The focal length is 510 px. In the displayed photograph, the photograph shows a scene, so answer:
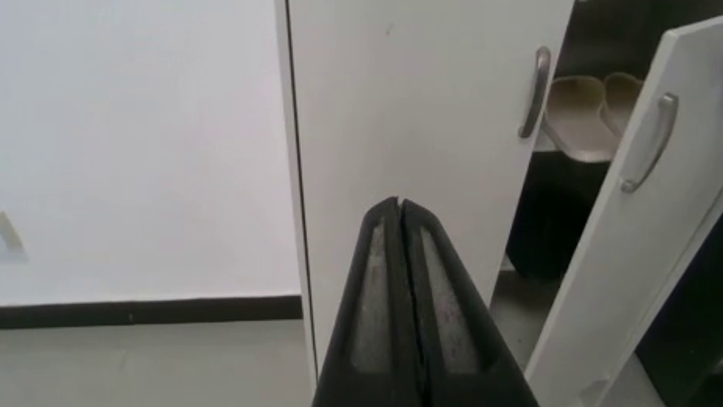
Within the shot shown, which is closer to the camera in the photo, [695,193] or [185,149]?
[695,193]

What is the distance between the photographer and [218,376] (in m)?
1.08

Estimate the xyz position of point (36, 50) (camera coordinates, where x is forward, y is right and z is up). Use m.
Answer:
(0.796, -0.505, 0.236)

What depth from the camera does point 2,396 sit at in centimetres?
103.3

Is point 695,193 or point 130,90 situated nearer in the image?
point 695,193

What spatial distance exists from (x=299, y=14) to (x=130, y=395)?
91.6 cm

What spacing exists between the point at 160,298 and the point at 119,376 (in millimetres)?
186

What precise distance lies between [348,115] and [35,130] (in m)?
0.63

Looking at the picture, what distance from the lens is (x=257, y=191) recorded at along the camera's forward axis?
0.98 metres

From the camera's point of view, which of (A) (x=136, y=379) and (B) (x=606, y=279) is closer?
(B) (x=606, y=279)

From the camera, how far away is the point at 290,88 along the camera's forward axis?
1.676 ft

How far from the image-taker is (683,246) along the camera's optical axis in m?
0.72

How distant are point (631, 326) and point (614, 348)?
0.179ft

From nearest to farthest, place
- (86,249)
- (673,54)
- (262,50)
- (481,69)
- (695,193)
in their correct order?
1. (673,54)
2. (481,69)
3. (695,193)
4. (262,50)
5. (86,249)

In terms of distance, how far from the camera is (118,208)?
38.56 inches

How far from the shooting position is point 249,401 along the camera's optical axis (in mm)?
1043

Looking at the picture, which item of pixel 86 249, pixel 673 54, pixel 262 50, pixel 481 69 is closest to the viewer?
pixel 673 54

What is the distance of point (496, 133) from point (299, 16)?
0.25m

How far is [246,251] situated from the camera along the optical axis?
1.07m

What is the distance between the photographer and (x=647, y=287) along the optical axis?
2.480 feet

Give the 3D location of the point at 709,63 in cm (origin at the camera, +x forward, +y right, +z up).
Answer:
(47.0, 31.6, 12.7)

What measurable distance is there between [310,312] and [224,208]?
0.36 m

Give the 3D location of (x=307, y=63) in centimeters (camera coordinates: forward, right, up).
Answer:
(51.0, -5.4, 13.7)
